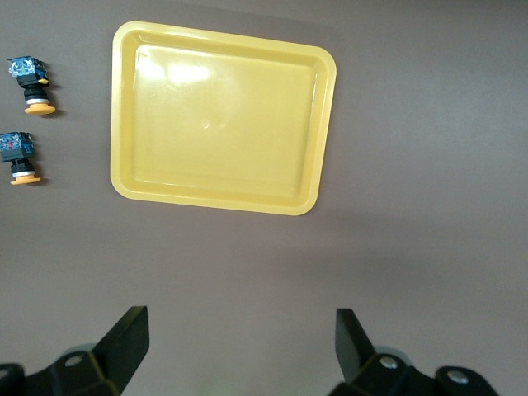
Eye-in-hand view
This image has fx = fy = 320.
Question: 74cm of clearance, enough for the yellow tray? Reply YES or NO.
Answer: YES

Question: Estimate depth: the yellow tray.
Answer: about 51.7cm

